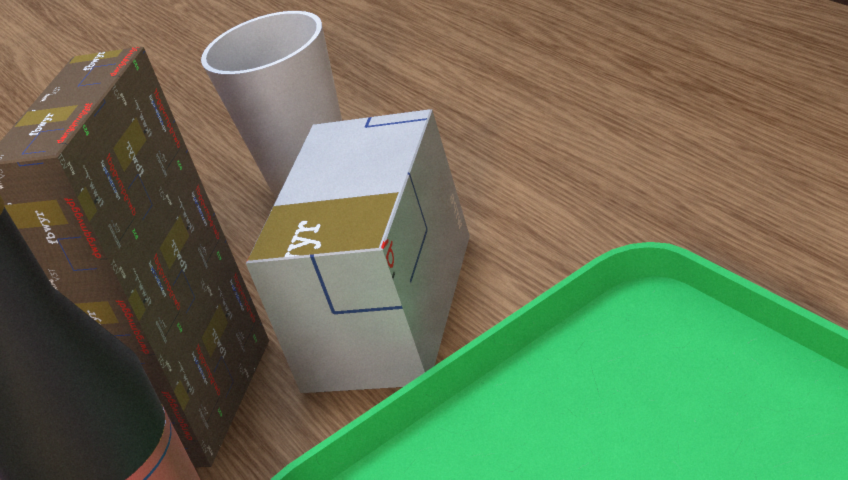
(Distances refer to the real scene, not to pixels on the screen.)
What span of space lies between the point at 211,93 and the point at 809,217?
1.542 feet

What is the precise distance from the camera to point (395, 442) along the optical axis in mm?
583

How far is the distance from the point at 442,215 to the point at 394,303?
0.289ft

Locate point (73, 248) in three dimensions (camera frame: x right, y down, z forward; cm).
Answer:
(-14.7, 0.4, 53.8)

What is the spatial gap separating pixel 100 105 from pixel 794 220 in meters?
0.34

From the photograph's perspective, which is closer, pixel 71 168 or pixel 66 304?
pixel 66 304

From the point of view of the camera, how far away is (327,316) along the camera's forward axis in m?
0.60

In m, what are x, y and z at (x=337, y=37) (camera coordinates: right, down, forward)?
(-0.065, -0.152, 0.965)

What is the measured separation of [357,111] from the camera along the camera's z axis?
0.86 m

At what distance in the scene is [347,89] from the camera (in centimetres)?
89.0

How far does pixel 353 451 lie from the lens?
57.6 centimetres

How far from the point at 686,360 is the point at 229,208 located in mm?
335

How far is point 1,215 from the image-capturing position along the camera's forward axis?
40.1cm

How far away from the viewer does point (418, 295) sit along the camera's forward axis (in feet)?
2.00

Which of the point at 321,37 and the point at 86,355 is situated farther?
the point at 321,37

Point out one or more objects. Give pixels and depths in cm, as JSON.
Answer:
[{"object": "box", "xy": [362, 253], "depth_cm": 57.1}]

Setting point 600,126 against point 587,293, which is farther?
point 600,126

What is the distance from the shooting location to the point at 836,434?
519mm
